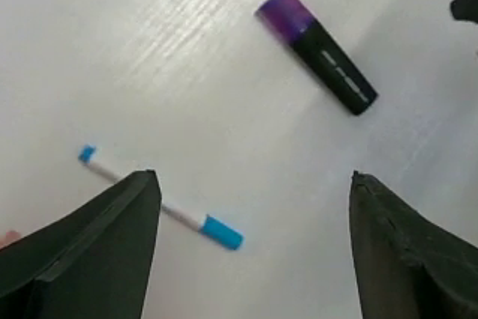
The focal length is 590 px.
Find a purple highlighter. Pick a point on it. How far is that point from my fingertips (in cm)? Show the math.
Where the fingertips would meet: at (248, 186), depth ≈ 14.9 cm
Purple highlighter: at (285, 14), depth ≈ 40.2 cm
Ahead = object depth − fingertip depth = 40.2 − 14.9 = 25.3 cm
Right of the fingertips ≈ 1.4 cm
Down from the fingertips ≈ -8.6 cm
Distance = √(ahead² + right² + down²) = √(25.3² + 1.4² + (-8.6)²) = 26.8 cm
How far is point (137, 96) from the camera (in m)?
0.390
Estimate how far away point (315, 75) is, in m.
0.421
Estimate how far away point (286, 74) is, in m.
0.416
